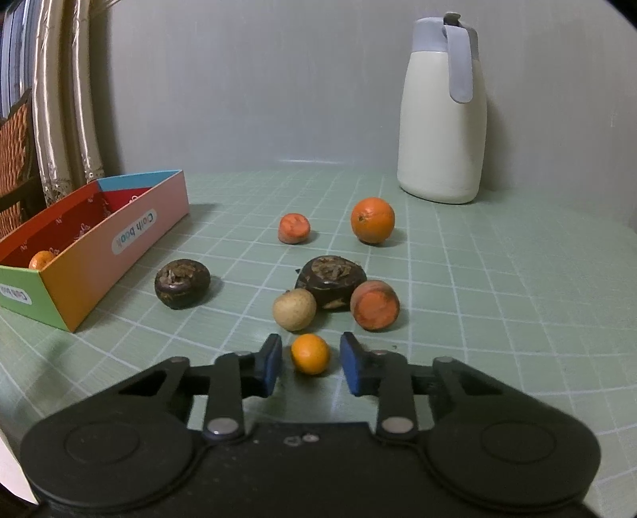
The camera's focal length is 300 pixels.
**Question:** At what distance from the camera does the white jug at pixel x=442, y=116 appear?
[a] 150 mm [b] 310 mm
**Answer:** b

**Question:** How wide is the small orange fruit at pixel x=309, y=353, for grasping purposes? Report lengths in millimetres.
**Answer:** 21 mm

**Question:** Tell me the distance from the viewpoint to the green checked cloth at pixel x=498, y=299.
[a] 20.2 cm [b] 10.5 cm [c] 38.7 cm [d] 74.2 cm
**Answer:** a

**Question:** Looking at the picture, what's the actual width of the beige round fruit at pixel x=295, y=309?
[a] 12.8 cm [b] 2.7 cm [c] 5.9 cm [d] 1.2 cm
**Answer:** b

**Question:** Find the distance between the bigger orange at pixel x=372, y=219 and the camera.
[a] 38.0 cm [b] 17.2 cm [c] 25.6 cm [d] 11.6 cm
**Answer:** c

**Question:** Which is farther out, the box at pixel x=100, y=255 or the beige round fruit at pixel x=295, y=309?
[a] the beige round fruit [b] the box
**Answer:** b

